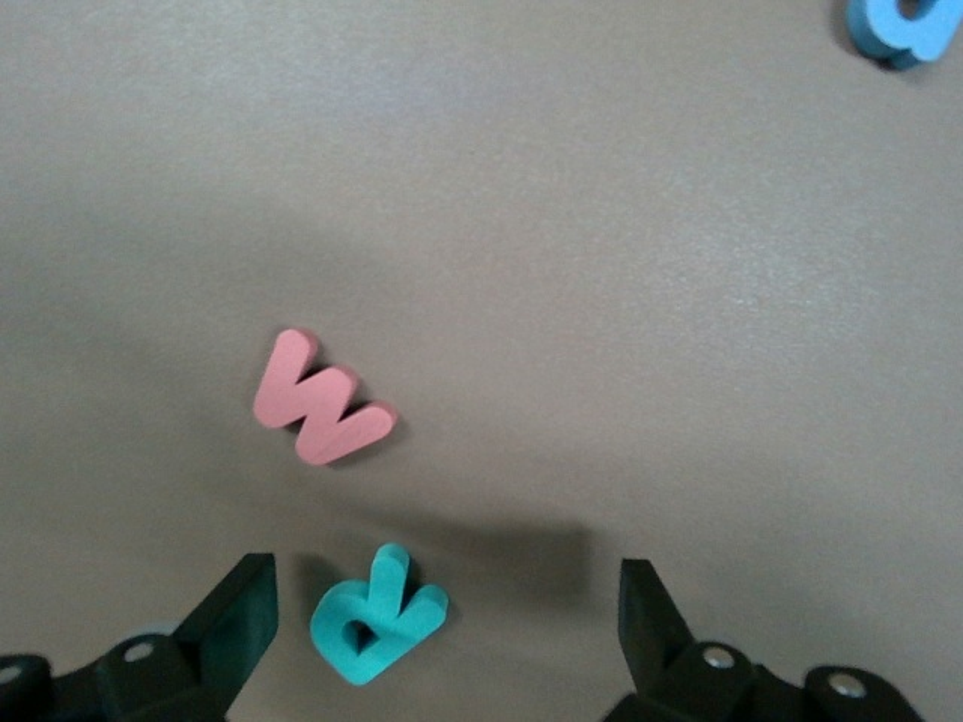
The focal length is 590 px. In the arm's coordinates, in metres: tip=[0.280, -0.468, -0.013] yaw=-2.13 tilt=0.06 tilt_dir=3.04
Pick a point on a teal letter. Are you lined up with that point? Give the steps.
Teal letter: at (376, 617)
Where the gripper would land: (449, 587)
Error right in the image ≈ -0.020 m
Error up in the image ≈ -0.003 m
Image right, in the arm's axes = (cos(yaw), sin(yaw)) = (cos(-2.13), sin(-2.13)) = (-0.531, -0.848)
Image up, in the arm's axes = (-sin(yaw), cos(yaw)) = (0.848, -0.531)
Move = error right × image right + error up × image up = -0.020 × (-0.531, -0.848) + (-0.003) × (0.848, -0.531) = (0.008, 0.019) m
New position = tip + move = (0.280, -0.468) + (0.008, 0.019) = (0.288, -0.449) m
Length of the move = √(0.008² + 0.019²) = 0.021 m
Lined up (within 0.02 m)? 0.021 ≥ 0.02, so no
